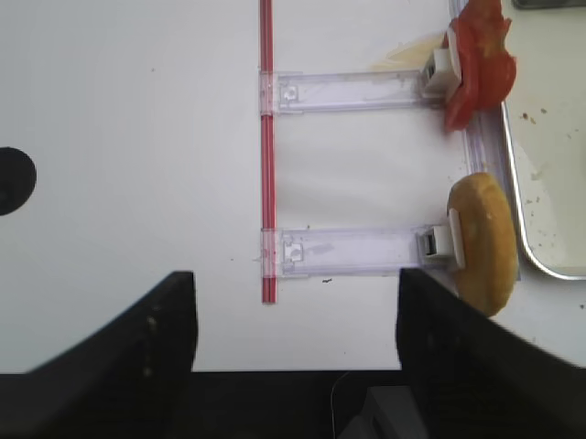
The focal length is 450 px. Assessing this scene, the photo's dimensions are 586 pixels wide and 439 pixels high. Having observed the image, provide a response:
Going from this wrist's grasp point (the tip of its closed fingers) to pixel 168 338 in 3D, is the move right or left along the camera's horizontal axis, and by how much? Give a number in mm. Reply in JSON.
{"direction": "left", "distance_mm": 28}

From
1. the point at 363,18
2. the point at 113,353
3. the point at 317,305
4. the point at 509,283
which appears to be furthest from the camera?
the point at 363,18

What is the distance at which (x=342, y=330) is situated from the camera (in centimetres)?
33.1

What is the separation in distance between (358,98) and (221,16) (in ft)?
0.47

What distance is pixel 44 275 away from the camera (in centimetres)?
35.2

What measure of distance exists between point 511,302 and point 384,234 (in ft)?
0.34

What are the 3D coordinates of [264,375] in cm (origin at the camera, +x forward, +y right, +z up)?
(32.7, -2.2, -12.9)

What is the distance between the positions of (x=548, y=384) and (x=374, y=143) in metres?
0.31

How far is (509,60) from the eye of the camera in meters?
0.32

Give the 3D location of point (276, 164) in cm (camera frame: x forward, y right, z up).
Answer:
(36.5, -1.5, 2.8)

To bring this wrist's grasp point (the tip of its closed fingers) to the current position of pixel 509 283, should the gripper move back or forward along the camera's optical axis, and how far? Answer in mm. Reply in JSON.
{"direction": "forward", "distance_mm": 129}

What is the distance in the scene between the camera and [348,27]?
1.287 feet

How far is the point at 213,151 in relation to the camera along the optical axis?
370 mm

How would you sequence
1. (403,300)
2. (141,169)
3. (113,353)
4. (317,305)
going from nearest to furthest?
(113,353) → (403,300) → (317,305) → (141,169)

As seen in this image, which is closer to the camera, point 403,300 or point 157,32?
point 403,300

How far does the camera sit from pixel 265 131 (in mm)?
372

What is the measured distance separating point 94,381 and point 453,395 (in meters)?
0.06

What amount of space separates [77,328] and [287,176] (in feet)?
0.65

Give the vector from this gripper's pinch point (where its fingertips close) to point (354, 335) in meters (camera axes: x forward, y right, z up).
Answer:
(0.209, 0.044, -0.073)

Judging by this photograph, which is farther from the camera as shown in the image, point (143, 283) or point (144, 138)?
point (144, 138)

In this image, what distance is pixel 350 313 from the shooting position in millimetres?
334

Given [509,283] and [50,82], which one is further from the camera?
[50,82]

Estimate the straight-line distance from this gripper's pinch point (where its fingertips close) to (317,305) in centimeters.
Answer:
22.2

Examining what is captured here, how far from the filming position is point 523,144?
0.36 m

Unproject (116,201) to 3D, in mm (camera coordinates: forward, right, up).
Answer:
(364, -143, -3)

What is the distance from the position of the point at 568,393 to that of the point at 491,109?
13.24 inches

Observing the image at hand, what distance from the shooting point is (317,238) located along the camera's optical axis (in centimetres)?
34.8
